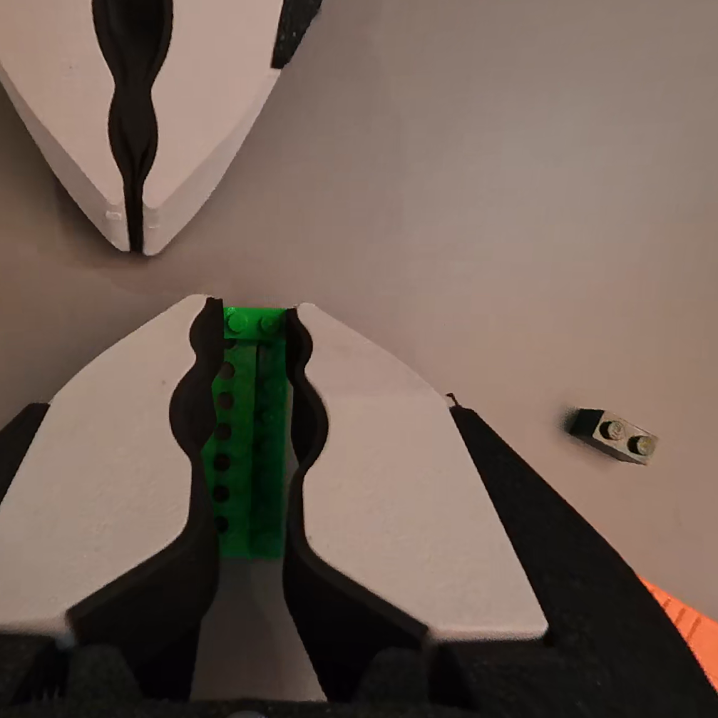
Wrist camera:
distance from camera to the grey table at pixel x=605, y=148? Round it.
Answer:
Approx. 18 centimetres
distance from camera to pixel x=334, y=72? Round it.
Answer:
Approx. 16 centimetres
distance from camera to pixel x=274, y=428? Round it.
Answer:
Approx. 15 centimetres
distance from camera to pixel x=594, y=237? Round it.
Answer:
Approx. 18 centimetres
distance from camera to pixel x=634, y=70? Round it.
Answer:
Approx. 18 centimetres
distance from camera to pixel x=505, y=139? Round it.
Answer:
Approx. 17 centimetres
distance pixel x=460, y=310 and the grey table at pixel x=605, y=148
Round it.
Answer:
Approx. 6 centimetres
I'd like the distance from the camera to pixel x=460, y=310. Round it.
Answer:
Approx. 17 centimetres
